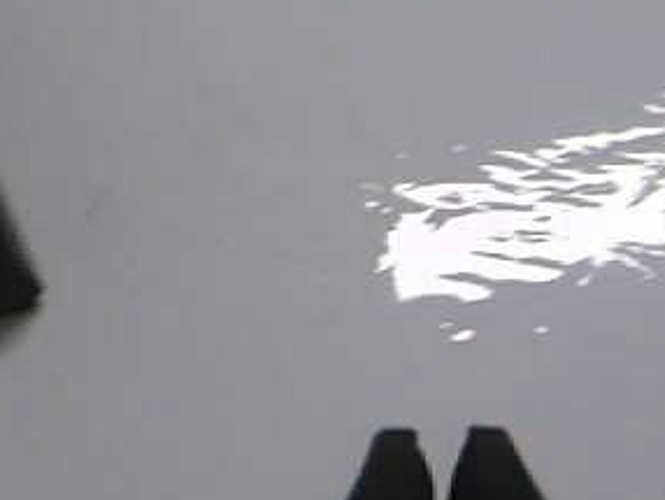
(1) Camera-to-pixel <252, 377> range?
(a) 302 millimeters
(b) 474 millimeters
Solution: (a)
(2) What's the distance to pixel <187, 43> from the camera position?
(a) 224 millimeters
(b) 538 millimeters
(c) 347 millimeters
(d) 145 millimeters
Solution: (c)
(3) How far does the camera sit from pixel <649, 61>?
(a) 168 millimeters
(b) 43 millimeters
(c) 334 millimeters
(d) 85 millimeters
Solution: (c)
(4) How far into the scene is pixel <638, 40>, counting from the camera?
(a) 536 millimeters
(b) 337 millimeters
Solution: (b)
(5) please estimate depth for pixel <531, 380>
(a) 296 millimeters
(b) 429 millimeters
(c) 205 millimeters
(d) 142 millimeters
Solution: (a)
(6) At what distance from the camera does pixel <489, 66> appear?
(a) 337 millimeters
(b) 218 millimeters
Solution: (a)
